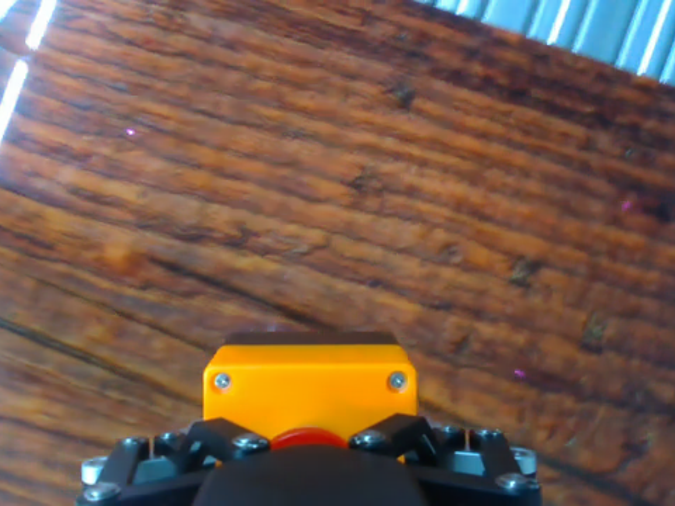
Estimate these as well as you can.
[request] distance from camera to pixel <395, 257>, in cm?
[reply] Approximately 51.4 centimeters.
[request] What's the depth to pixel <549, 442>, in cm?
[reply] Approximately 51.9 centimeters.
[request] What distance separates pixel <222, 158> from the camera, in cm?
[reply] Approximately 50.7 centimeters.
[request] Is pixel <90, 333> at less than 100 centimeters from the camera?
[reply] Yes.
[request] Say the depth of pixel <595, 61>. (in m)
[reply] Approximately 0.519 meters.
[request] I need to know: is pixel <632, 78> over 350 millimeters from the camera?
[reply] Yes.
